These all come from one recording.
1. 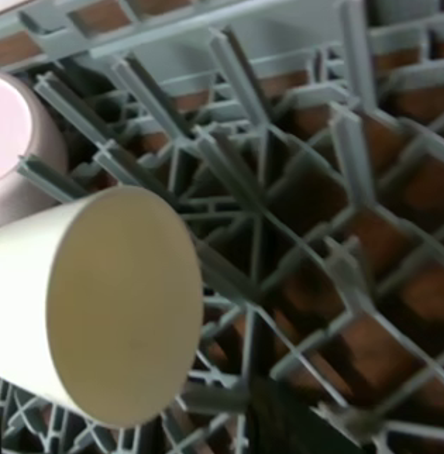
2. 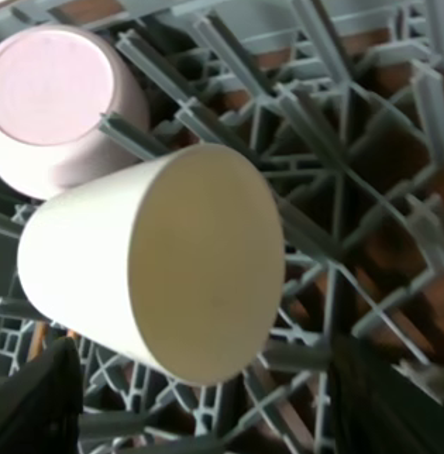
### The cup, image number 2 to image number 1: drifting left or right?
left

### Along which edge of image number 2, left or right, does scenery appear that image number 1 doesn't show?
left

